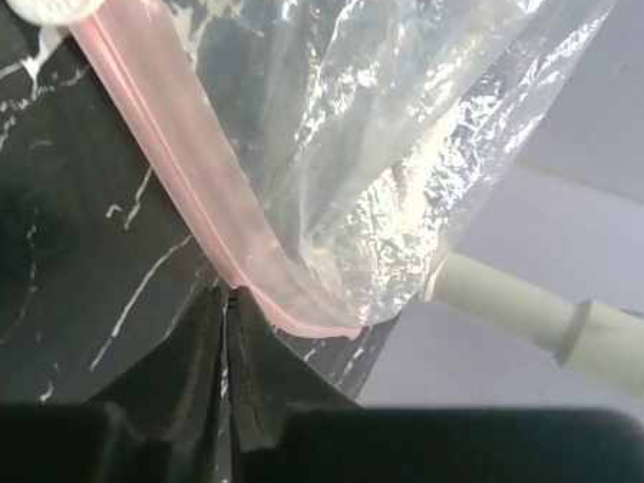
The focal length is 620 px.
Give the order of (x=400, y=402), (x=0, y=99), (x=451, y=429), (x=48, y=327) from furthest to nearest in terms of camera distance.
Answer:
1. (x=400, y=402)
2. (x=48, y=327)
3. (x=0, y=99)
4. (x=451, y=429)

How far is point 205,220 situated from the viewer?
14.4 cm

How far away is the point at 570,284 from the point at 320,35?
635mm

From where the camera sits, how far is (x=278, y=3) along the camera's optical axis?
0.161m

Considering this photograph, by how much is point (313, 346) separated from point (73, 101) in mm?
269

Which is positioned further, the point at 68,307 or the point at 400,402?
the point at 400,402

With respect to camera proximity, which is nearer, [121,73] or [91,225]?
[121,73]

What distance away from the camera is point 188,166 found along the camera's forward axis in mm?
129

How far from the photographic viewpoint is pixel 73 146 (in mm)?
117

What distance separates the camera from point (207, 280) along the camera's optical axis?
0.649ft

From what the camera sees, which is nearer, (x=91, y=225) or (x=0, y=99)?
(x=0, y=99)

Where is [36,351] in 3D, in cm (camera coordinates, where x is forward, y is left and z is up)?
(13.0, 6.3, -2.4)

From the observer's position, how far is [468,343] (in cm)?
69.5

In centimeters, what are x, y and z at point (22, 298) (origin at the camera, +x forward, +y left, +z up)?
(12.0, 6.1, -1.2)

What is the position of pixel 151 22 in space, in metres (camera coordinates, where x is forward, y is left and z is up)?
(0.101, 0.029, 0.037)

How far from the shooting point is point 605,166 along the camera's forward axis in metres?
0.789

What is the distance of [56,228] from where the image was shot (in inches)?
4.76

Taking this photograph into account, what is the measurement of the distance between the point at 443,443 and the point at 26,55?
0.308ft

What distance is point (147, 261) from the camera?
160 mm

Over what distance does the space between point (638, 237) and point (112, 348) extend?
74.4cm

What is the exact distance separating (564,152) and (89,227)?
757 mm

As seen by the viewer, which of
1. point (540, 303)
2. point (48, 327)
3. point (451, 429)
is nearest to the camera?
point (451, 429)

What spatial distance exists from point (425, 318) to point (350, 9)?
0.569 meters
